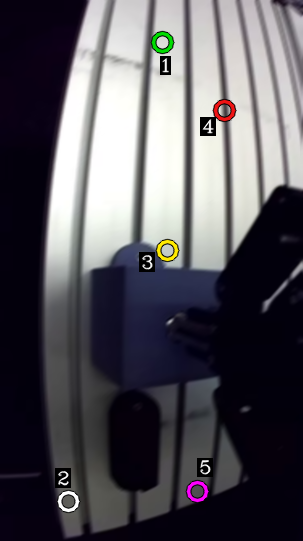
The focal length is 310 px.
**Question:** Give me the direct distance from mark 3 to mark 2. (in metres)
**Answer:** 0.251m

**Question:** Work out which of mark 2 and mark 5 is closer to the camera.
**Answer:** Mark 2

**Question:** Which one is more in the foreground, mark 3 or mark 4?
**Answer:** Mark 3

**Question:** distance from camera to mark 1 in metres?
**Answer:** 0.268m

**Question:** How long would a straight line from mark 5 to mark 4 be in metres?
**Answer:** 0.436m

